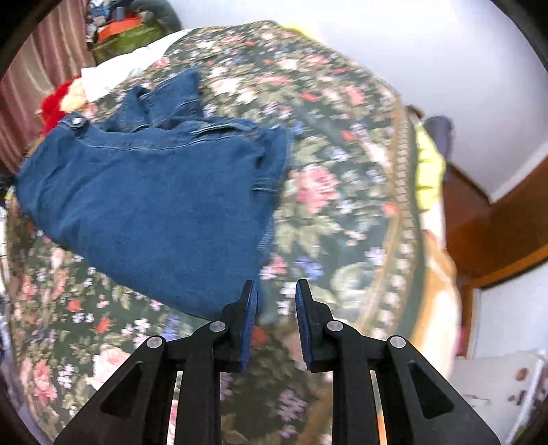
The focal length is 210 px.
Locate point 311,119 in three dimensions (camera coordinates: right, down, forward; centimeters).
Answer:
(5.0, -15.5, 26.1)

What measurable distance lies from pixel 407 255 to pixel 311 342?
177mm

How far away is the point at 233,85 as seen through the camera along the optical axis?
0.28 meters

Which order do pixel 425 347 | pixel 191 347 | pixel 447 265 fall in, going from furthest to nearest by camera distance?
1. pixel 447 265
2. pixel 425 347
3. pixel 191 347

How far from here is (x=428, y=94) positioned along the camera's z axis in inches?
34.74

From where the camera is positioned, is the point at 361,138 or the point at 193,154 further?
the point at 361,138

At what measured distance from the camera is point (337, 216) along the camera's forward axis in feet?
0.72

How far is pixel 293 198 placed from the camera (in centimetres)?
22.9

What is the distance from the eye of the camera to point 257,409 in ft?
0.39

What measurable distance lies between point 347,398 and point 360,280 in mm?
160

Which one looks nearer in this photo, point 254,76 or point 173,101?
point 173,101

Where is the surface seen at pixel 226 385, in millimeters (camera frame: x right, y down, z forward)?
(-38, 119, 126)

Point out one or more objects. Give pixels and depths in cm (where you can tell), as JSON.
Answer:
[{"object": "blue denim garment", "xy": [154, 191]}, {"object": "flowered bedspread", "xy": [342, 170], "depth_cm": 23.5}]

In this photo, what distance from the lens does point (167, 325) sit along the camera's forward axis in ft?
0.50

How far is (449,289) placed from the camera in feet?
0.68

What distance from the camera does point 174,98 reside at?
24.6 cm

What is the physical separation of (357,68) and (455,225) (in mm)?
1242

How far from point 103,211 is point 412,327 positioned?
0.35 meters
